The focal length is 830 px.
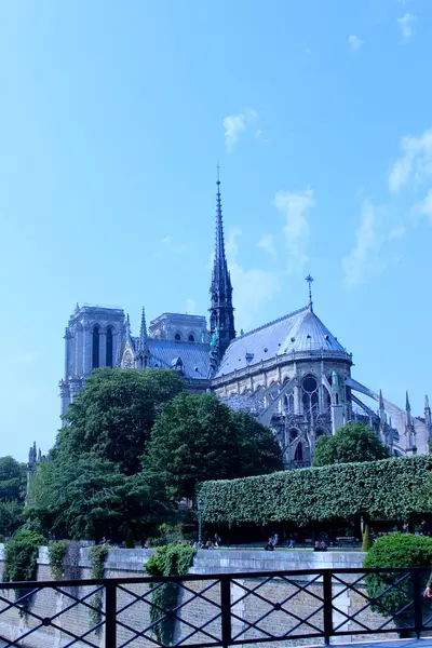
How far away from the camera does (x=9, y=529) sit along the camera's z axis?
3140 inches

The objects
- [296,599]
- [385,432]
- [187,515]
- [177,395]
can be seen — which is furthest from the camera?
[385,432]

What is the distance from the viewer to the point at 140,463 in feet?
188

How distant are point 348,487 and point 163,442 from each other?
16290 millimetres

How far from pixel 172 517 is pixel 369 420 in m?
38.9

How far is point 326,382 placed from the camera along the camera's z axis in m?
79.5

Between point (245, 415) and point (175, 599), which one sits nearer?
point (175, 599)

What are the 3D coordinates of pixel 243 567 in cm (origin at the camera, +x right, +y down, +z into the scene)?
(80, 710, 2416)

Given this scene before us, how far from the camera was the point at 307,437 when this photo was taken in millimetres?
73625

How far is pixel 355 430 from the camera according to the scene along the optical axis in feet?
198

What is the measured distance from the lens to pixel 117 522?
41.1m

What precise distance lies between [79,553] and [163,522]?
11.4 m

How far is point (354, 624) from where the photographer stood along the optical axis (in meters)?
20.0

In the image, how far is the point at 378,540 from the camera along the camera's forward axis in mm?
19312

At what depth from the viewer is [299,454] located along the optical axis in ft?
246

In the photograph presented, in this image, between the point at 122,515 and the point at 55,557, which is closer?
the point at 55,557

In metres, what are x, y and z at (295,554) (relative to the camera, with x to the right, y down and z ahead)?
(2.21, 6.41, 23.02)

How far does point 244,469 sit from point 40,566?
19567mm

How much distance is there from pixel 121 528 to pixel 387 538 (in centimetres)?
2425

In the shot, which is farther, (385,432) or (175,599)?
(385,432)

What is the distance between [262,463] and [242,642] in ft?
167

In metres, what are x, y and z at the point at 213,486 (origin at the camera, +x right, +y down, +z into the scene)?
(-0.16, 9.40, 47.91)

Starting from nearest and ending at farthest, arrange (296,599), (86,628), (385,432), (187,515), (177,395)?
(296,599), (86,628), (187,515), (177,395), (385,432)
